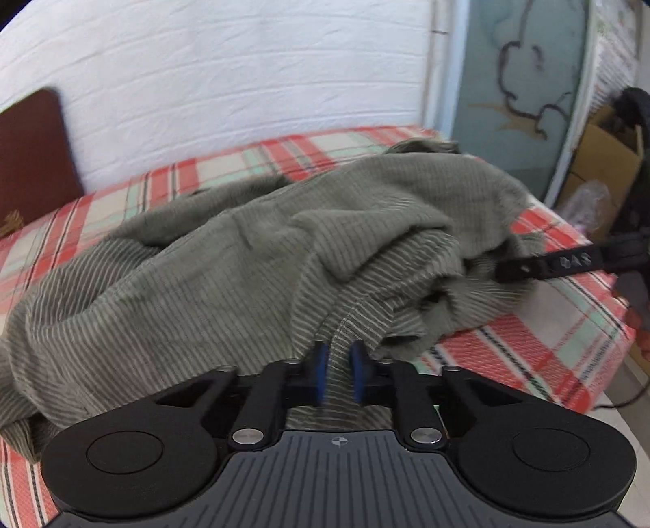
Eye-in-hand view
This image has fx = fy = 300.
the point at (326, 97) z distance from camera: 55 centimetres.
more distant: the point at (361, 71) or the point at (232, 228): The point at (361, 71).
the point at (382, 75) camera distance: 56 centimetres.
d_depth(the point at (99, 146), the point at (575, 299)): 14 centimetres.
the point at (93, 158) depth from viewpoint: 39 centimetres.
